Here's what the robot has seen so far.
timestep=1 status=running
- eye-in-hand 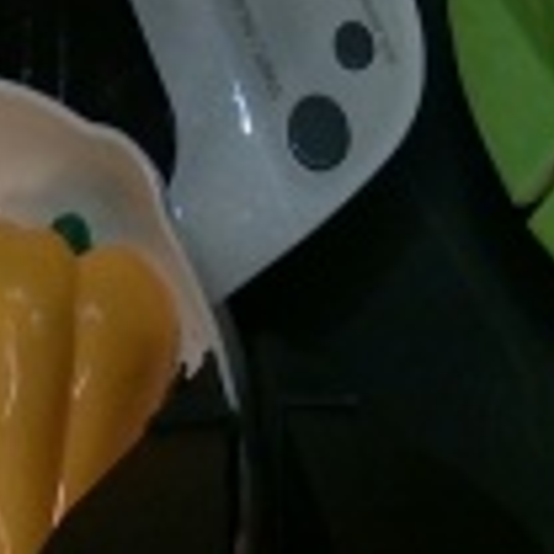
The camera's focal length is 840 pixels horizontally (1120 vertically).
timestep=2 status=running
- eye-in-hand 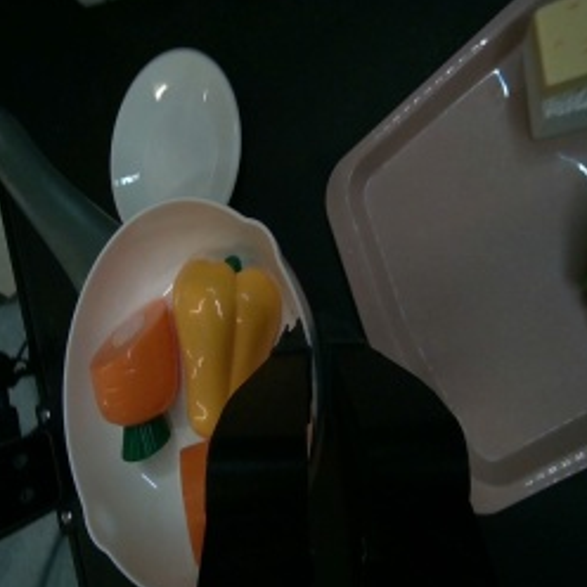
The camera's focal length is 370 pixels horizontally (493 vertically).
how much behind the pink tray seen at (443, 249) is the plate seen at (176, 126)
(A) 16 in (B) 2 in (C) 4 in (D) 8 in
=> (B) 2 in
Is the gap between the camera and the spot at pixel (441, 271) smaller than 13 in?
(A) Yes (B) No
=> (A) Yes
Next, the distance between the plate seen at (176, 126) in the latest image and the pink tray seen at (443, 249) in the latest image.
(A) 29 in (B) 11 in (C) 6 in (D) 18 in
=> (C) 6 in
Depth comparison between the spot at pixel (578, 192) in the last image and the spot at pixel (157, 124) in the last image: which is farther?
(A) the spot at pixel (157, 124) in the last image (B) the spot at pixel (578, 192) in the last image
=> (A) the spot at pixel (157, 124) in the last image
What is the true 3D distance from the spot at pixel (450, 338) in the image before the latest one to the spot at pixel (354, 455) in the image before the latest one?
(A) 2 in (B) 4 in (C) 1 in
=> (B) 4 in
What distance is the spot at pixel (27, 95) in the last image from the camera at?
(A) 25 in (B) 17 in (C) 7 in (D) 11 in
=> (D) 11 in
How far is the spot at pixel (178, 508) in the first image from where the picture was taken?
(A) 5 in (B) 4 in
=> (B) 4 in
